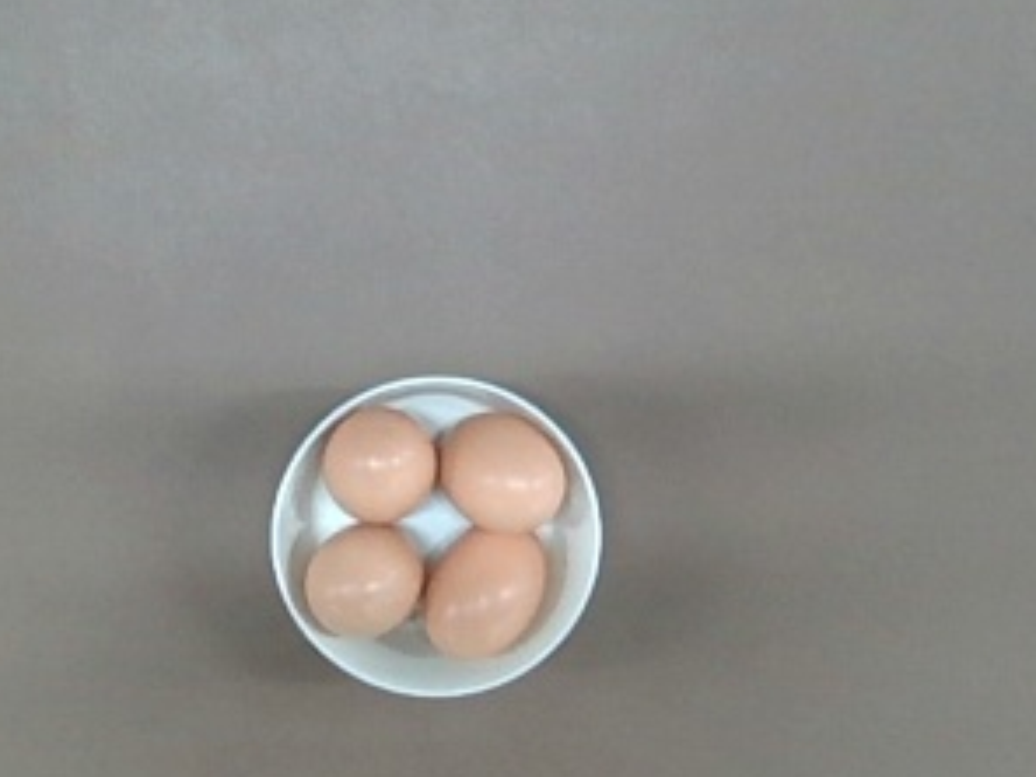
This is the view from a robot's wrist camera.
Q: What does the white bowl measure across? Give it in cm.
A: 12.1 cm
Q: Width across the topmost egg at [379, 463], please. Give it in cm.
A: 4.0 cm
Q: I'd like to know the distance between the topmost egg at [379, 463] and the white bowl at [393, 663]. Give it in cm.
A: 8.2 cm
